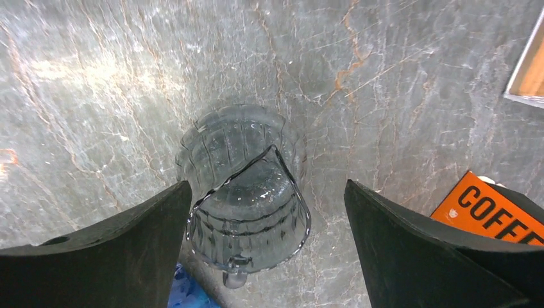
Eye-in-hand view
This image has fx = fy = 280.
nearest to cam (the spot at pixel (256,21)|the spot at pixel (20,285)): the spot at pixel (20,285)
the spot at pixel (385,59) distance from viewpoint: 9 inches
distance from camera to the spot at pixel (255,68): 9 inches
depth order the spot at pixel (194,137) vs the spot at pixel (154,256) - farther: the spot at pixel (194,137)
